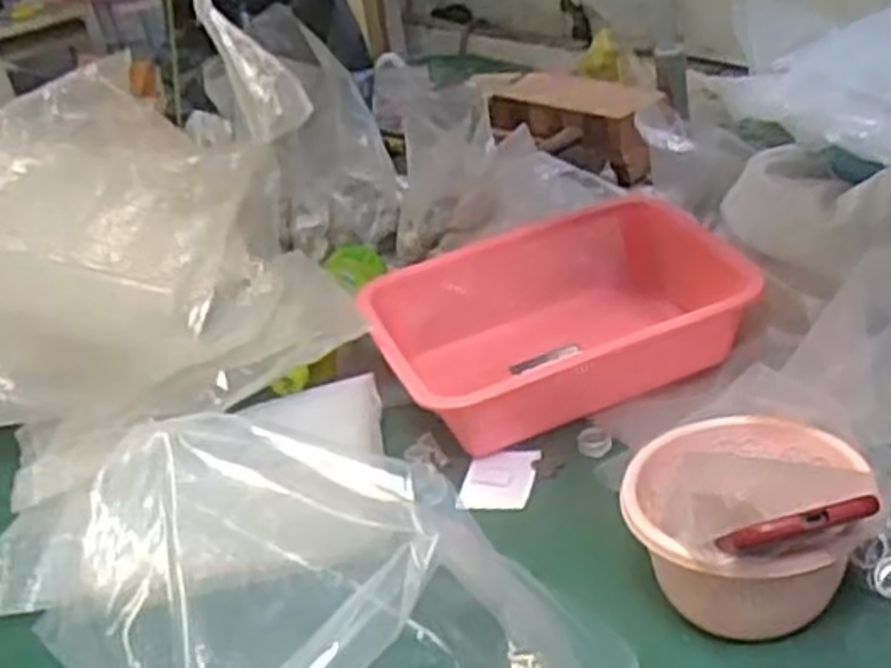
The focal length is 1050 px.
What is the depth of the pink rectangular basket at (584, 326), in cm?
94.5
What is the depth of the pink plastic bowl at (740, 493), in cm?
66.1
